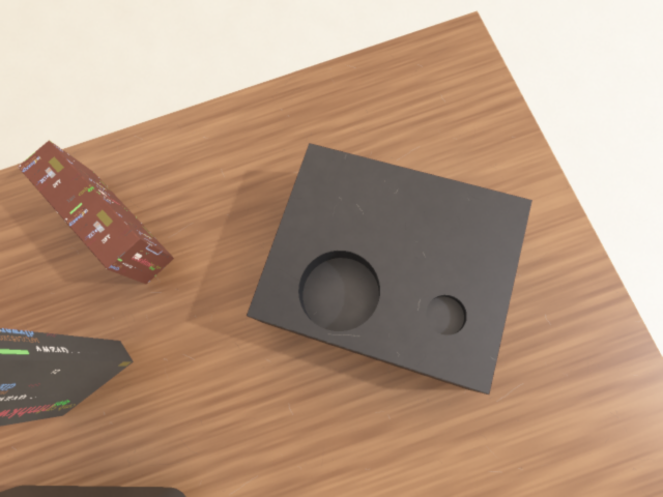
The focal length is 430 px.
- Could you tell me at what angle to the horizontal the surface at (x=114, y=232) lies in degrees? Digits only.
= 0
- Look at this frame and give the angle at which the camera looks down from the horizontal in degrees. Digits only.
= 74
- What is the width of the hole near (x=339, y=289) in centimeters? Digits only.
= 5.0
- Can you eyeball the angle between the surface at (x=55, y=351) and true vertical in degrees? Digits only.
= 0
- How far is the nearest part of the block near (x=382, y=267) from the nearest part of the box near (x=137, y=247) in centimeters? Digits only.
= 8.2
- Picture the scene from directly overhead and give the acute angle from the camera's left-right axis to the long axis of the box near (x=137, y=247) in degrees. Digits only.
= 45
